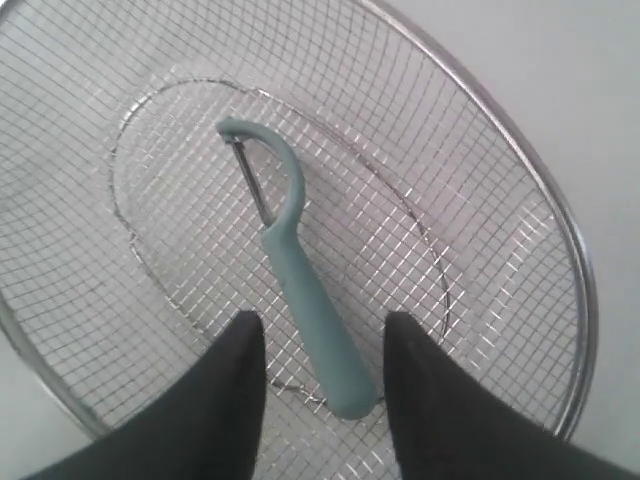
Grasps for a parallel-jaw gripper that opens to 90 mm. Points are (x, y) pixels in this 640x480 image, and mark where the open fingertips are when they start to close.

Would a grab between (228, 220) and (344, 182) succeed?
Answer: Yes

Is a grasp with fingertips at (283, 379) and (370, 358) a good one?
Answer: No

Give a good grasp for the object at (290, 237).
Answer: [[255, 278], [337, 251]]

